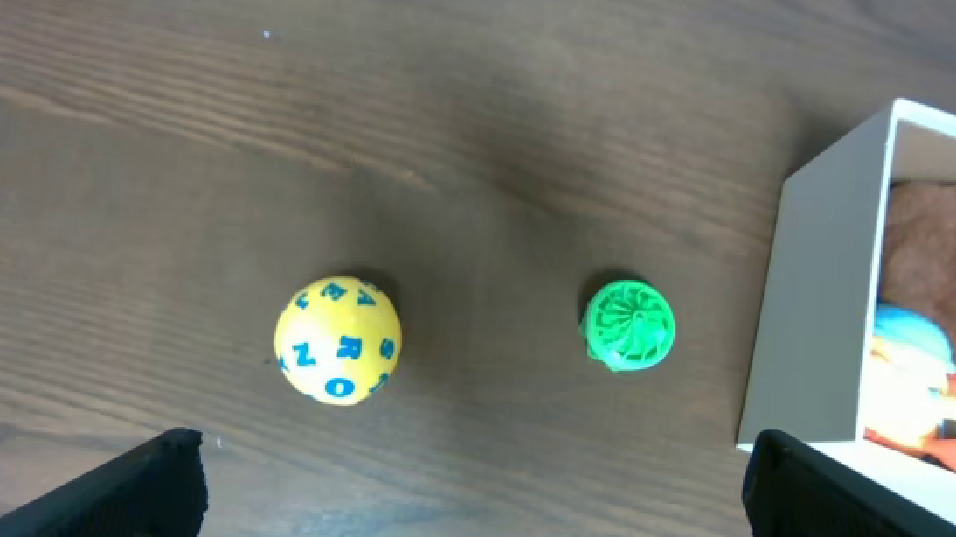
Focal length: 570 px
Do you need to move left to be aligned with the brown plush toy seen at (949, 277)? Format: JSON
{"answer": false}

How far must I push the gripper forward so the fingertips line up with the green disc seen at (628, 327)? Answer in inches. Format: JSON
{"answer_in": 7.9}

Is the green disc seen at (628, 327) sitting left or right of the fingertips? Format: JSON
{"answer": "right"}

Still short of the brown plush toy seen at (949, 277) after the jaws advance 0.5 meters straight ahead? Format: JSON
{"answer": false}

